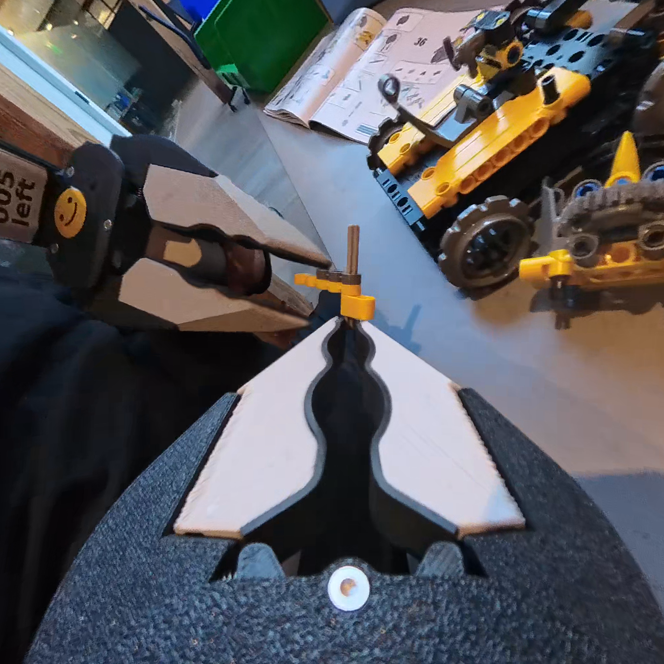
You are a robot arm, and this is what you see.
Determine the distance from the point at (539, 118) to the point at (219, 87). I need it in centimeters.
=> The real-world distance between the point at (539, 118) and the point at (219, 87) is approximately 506.1 cm.
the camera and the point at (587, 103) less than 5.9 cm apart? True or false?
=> False
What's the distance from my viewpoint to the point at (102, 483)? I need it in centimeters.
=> The camera sees the point at (102, 483) at a depth of 15.9 cm.
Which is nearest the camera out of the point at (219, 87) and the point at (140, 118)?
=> Of the point at (219, 87) and the point at (140, 118), nearest the camera position is the point at (219, 87).
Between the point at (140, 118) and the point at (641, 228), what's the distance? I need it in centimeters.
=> The real-world distance between the point at (140, 118) and the point at (641, 228) is approximately 640.1 cm.
